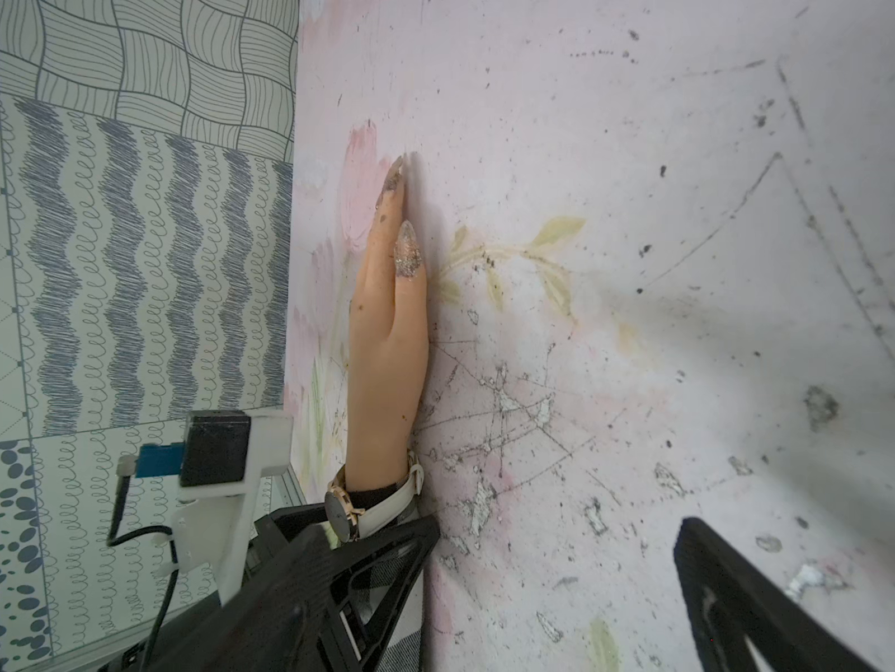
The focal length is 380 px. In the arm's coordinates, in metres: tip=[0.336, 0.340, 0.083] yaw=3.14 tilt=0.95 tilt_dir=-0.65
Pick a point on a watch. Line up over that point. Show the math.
Watch: at (341, 512)
Going straight down, the gripper lands at: (636, 482)
Offset right in the picture ≈ -0.153 m
Offset up in the picture ≈ -0.042 m
Picture right, in the arm's axes = (cos(yaw), sin(yaw)) = (cos(3.14), sin(3.14)) = (-1.000, 0.002)
Picture up, in the arm's axes = (-sin(yaw), cos(yaw)) = (-0.002, -1.000)
Move = offset right * picture right + offset up * picture up = -0.153 * (-1.000, 0.002) + (-0.042) * (-0.002, -1.000) = (0.153, 0.042) m
Goal = tip + move = (0.336, 0.340) + (0.153, 0.042) = (0.489, 0.382) m
Length of the move = sqrt(0.153^2 + 0.042^2) = 0.159 m
Lined up to begin with (within 0.02 m)? 0.159 >= 0.02, so no
